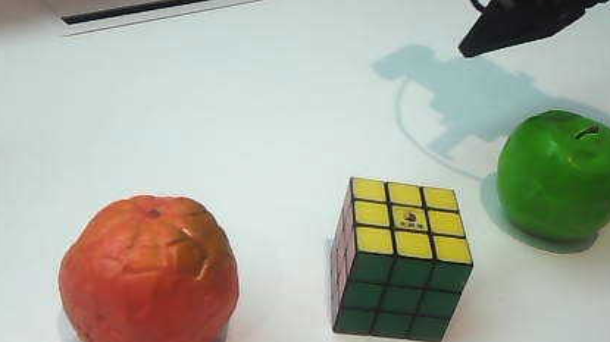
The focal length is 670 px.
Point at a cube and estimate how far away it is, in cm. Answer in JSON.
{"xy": [402, 256], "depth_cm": 30.8}
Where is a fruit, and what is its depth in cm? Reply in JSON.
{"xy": [147, 279], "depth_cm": 26.0}
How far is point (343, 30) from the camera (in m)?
0.621
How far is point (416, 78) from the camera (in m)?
0.573
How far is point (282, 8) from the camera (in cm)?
63.3
